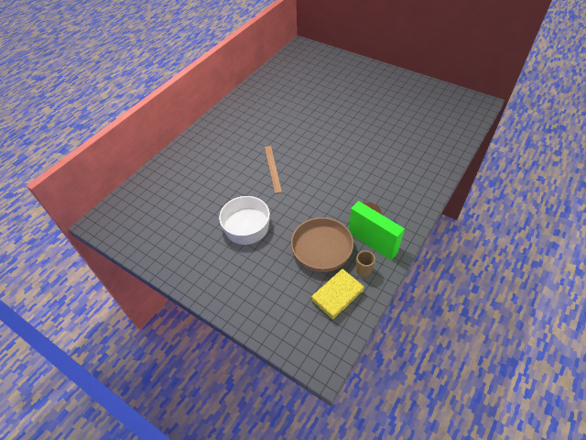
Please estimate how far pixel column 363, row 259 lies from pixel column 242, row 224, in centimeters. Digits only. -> 31.8
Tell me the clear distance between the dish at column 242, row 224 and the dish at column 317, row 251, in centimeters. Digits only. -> 6.7
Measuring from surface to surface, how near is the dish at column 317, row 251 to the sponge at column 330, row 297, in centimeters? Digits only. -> 0.9
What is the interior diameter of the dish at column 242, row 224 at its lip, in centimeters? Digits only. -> 11.8
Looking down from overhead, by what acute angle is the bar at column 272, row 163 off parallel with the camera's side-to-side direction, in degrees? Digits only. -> 79
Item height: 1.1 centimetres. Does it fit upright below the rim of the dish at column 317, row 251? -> yes
